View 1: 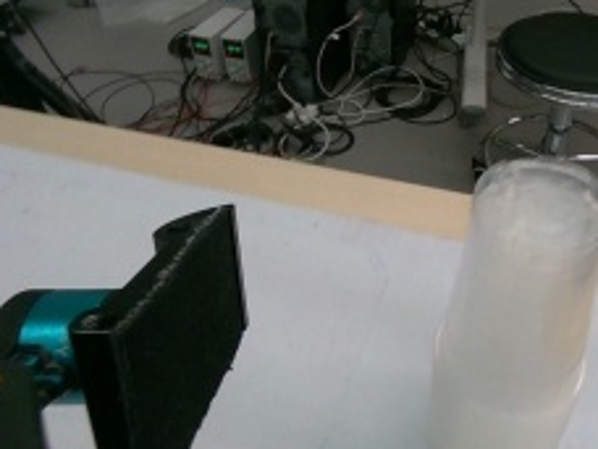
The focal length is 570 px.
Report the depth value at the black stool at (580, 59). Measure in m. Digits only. 0.99
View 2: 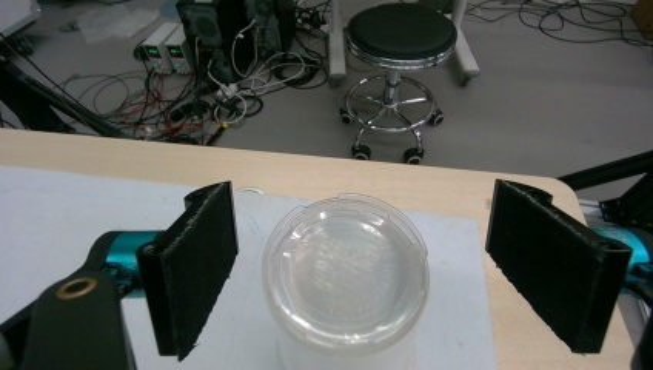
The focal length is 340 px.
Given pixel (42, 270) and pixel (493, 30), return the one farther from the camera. pixel (493, 30)
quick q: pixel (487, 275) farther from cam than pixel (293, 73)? No
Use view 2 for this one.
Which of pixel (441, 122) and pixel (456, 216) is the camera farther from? pixel (441, 122)
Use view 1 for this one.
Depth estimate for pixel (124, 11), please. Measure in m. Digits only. 2.29
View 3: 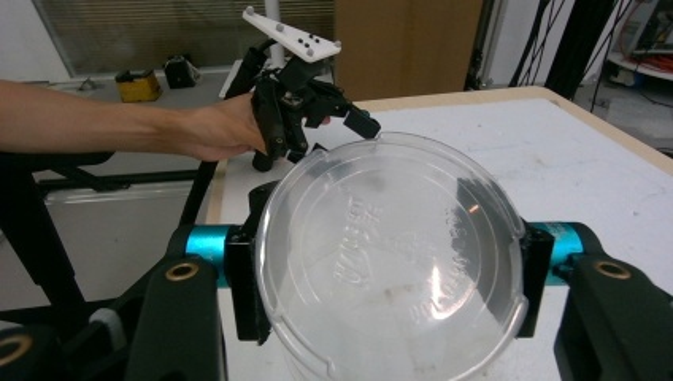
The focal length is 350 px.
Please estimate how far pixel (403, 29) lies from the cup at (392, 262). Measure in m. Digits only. 1.76
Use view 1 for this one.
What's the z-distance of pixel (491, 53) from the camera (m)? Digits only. 1.83
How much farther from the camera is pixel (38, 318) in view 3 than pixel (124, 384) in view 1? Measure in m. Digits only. 0.42
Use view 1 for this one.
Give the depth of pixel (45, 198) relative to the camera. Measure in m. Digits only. 0.51
